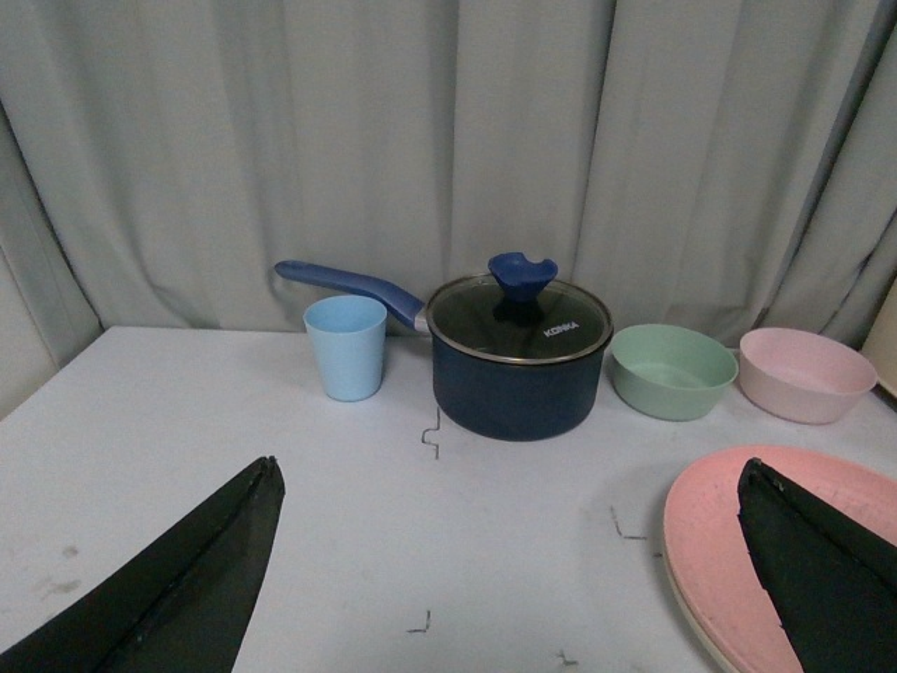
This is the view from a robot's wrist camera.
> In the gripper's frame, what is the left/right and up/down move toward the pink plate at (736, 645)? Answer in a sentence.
The alignment correction needed for the pink plate at (736, 645) in the gripper frame is 162 millimeters to the right and 250 millimeters down.
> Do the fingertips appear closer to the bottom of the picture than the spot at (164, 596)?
No.
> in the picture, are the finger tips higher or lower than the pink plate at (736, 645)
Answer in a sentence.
The finger tips are higher in the picture.
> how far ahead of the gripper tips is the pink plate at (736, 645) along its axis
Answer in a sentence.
Along where the gripper points, the separation between its tips and the pink plate at (736, 645) is 118 millimeters.
